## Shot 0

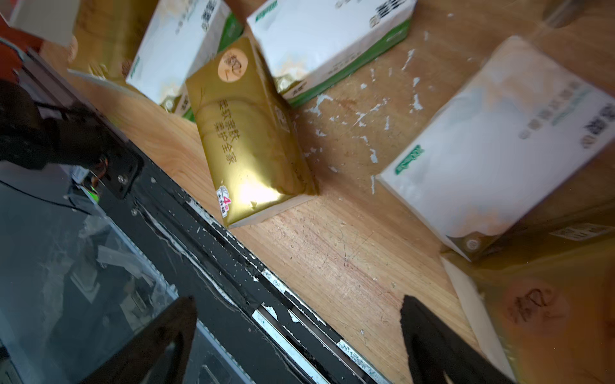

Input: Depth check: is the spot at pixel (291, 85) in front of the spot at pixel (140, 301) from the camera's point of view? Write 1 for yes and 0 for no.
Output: 1
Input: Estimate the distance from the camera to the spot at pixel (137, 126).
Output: approximately 34.2 centimeters
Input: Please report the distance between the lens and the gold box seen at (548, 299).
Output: approximately 12.9 centimeters
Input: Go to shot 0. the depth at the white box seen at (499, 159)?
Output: approximately 15.1 centimeters
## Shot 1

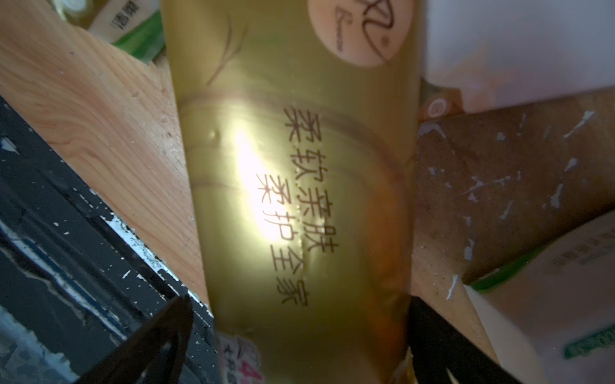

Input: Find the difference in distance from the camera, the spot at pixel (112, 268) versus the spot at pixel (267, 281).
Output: approximately 8.8 centimeters
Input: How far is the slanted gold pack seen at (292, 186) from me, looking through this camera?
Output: approximately 6.5 centimeters
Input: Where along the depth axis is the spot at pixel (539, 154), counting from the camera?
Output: approximately 14.0 centimeters
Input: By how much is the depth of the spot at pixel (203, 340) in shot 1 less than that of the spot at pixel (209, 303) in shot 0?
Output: 12.1 centimeters
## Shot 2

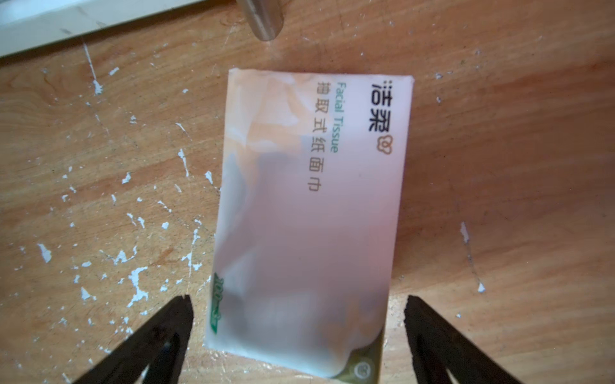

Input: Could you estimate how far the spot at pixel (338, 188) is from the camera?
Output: approximately 9.6 centimeters
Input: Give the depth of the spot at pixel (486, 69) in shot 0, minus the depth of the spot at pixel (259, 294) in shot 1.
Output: 8.6 centimeters
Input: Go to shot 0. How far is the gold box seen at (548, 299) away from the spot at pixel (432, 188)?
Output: approximately 8.7 centimeters
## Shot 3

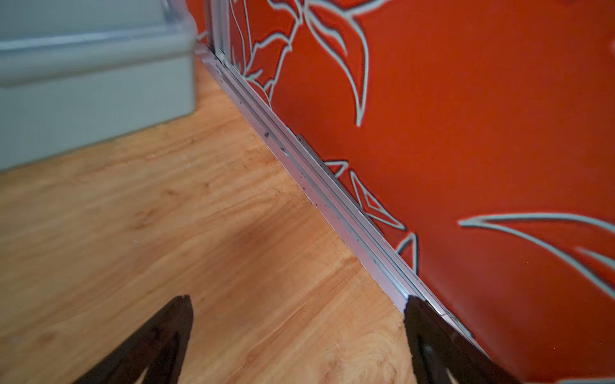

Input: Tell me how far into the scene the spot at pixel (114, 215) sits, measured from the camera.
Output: approximately 22.8 centimeters
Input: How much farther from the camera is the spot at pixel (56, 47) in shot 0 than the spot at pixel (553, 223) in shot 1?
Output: 27.0 centimeters
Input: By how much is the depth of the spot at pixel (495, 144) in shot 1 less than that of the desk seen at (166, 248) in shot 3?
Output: 8.3 centimeters
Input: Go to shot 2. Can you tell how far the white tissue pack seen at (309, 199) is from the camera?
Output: approximately 9.7 centimeters
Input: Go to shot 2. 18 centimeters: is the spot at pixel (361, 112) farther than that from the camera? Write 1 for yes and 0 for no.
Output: 0
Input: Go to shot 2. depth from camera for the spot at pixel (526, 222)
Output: approximately 13.3 centimeters
